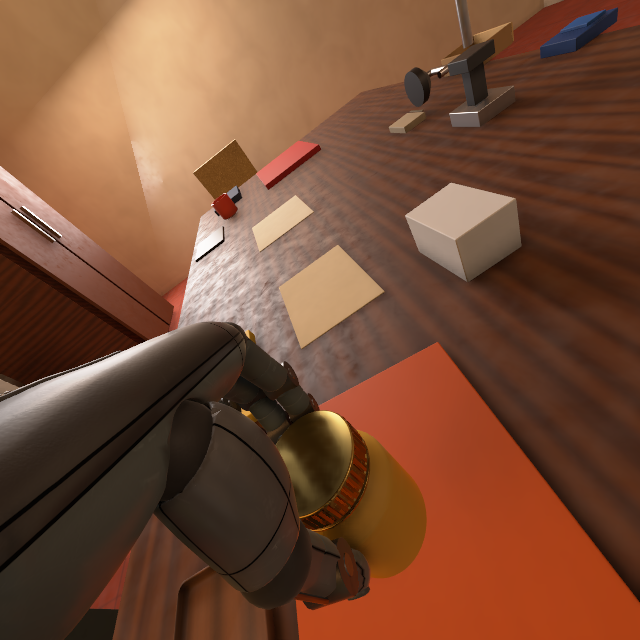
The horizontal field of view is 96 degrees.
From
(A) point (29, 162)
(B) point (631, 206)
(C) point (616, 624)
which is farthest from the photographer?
(A) point (29, 162)

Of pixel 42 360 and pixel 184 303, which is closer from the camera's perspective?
pixel 184 303

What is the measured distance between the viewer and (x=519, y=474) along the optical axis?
0.810ft

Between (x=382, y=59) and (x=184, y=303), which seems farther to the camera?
(x=382, y=59)

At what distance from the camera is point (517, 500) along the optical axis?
0.24 meters

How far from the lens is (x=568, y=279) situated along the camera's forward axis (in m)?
0.35

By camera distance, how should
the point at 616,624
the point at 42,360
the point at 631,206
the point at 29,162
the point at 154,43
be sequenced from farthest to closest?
the point at 29,162
the point at 154,43
the point at 42,360
the point at 631,206
the point at 616,624

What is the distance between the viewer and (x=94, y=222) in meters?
3.45

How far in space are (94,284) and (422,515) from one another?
3.07m

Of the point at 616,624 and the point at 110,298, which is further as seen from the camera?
the point at 110,298

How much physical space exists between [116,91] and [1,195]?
158.1cm

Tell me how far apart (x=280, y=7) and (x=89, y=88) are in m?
2.07

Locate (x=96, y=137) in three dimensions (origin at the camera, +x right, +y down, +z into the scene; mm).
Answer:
(-2362, -1929, 3051)

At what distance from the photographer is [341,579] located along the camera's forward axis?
11.4 cm

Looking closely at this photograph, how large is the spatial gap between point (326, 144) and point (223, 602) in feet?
5.39

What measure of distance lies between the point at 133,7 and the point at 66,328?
297.2 centimetres

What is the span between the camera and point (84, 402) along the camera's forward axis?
0.06 meters

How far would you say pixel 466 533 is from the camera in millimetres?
240

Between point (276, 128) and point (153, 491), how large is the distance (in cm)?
413.6

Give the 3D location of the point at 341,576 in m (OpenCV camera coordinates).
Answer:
(0.009, 0.102, 0.115)

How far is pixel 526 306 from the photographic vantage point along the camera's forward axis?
353mm

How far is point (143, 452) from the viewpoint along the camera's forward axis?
64mm

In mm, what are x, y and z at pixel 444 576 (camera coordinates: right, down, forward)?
(100, 205, 231)
